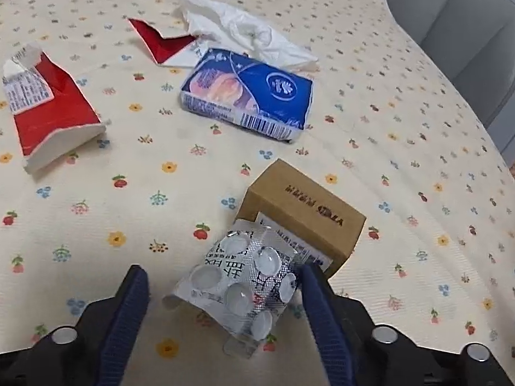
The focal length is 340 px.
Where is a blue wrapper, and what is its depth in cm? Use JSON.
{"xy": [243, 91], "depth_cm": 18.9}
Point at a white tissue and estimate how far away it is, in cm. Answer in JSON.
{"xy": [236, 29], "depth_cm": 24.4}
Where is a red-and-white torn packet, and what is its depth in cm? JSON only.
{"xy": [54, 118], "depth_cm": 17.2}
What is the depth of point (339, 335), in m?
0.078
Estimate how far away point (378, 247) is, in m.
0.158
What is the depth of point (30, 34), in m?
0.231
